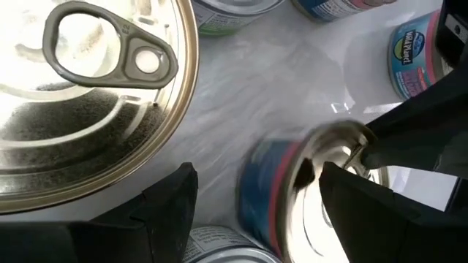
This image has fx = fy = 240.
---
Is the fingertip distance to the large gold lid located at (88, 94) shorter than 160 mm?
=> yes
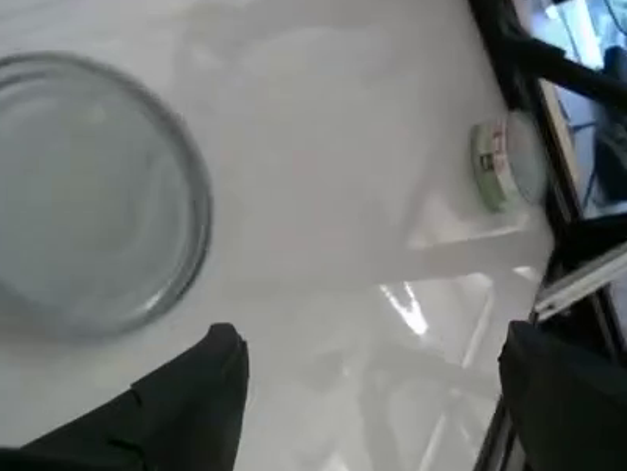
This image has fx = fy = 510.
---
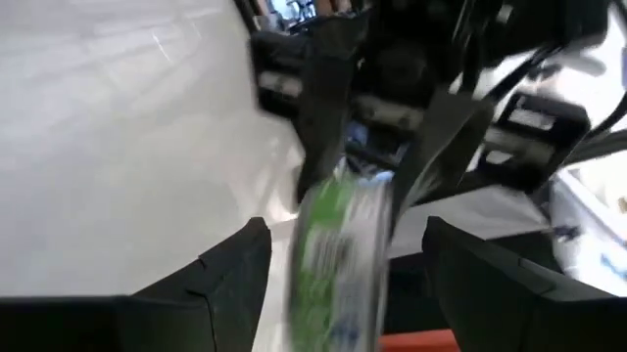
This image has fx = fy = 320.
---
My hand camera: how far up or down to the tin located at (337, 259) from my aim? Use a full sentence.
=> In the gripper's frame, the tin located at (337, 259) sits relative to its pointing line, up or down, at 8 mm down.
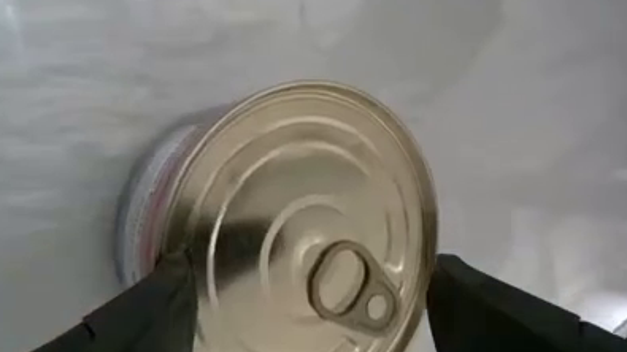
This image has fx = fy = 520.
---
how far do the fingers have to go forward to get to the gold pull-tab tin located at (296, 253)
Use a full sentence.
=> The gold pull-tab tin located at (296, 253) lies ahead of the gripper tips, along the gripper axis, by 9 mm.
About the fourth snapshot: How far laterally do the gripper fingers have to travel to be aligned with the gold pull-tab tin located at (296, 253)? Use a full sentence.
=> The horizontal offset in the image from the tool tip to the gold pull-tab tin located at (296, 253) is 2 mm to the left.
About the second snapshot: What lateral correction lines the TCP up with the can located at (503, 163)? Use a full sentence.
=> I need to move sideways to line up with the can located at (503, 163), and the move is 142 mm to the right.
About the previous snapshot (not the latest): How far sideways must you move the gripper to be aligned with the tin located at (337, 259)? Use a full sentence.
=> Measured sideways from the fingers, the position of the tin located at (337, 259) is 3 mm to the left.
